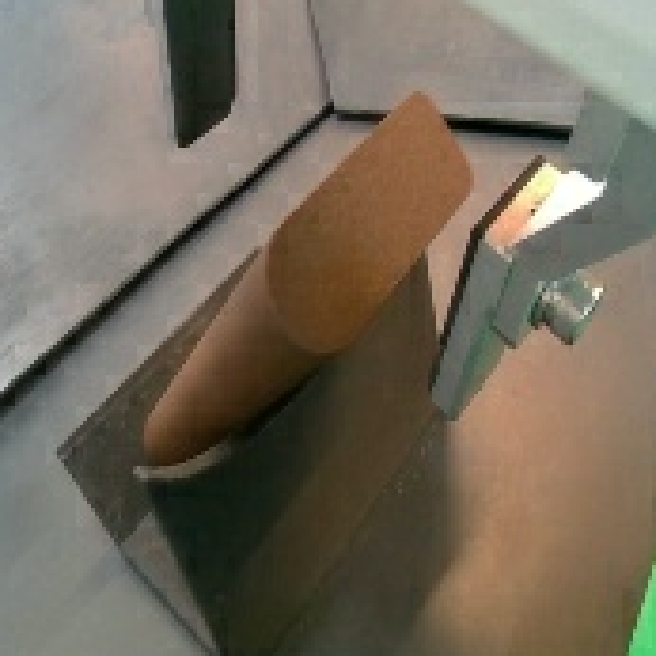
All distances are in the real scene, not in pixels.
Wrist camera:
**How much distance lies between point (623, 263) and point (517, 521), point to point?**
Approx. 12.0 cm

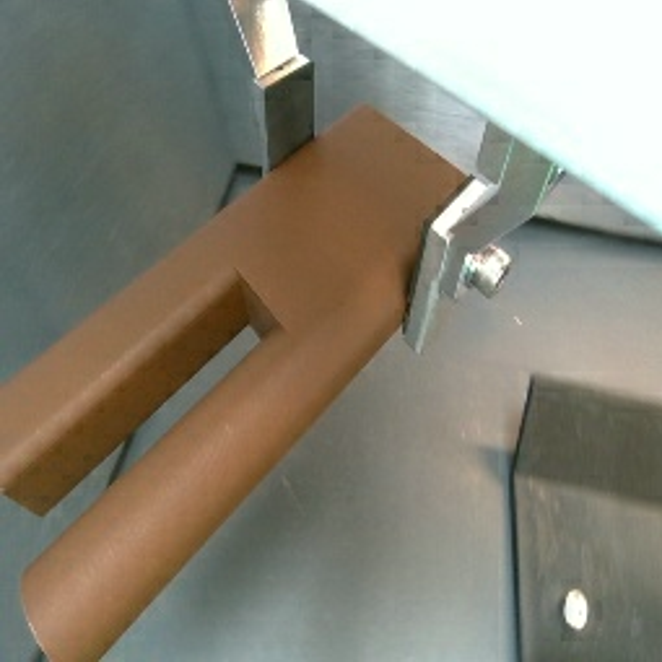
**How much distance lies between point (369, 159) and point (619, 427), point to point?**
Approx. 15.7 cm

